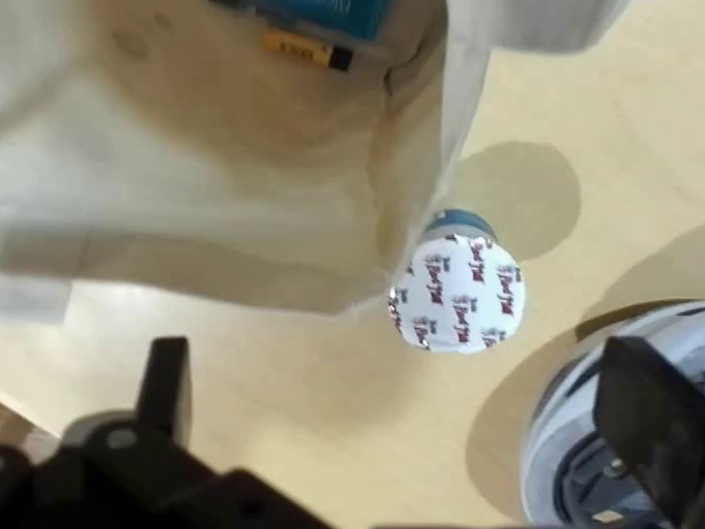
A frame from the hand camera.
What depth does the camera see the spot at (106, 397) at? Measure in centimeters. ~71.9 centimeters
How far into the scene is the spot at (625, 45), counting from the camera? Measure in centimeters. ~55.1 centimeters
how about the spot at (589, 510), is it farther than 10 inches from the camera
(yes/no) yes
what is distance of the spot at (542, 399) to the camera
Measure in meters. ~0.585 meters
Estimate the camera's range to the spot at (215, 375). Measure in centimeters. ~69.7 centimeters
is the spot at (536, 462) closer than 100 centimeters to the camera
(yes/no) yes
